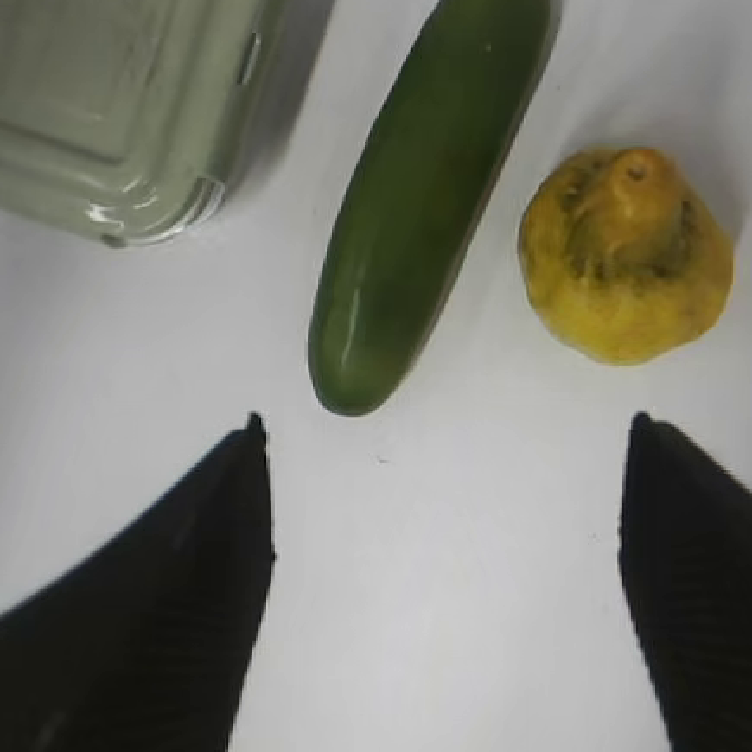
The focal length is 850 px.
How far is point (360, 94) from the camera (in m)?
0.333
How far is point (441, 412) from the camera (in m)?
0.324
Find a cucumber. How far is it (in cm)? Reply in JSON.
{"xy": [452, 113], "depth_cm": 28.6}
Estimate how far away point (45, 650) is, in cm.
6.9
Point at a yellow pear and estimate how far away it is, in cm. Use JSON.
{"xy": [624, 251], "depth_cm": 24.4}
